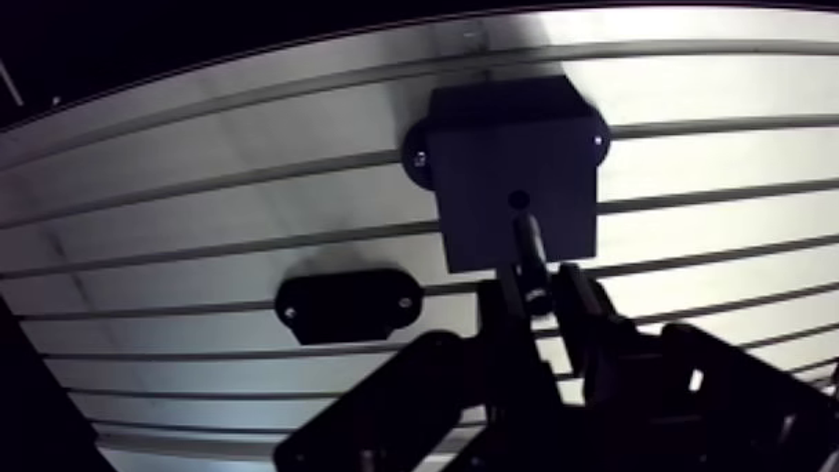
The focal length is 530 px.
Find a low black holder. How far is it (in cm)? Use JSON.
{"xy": [348, 305], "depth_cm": 34.6}
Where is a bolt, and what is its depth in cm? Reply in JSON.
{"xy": [529, 249], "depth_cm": 18.8}
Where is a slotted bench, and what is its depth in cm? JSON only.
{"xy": [745, 148], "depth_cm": 29.4}
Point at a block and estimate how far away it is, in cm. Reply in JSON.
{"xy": [511, 141], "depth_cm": 22.4}
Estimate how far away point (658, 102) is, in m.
0.282
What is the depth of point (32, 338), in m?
0.403
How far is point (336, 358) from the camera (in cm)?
39.3
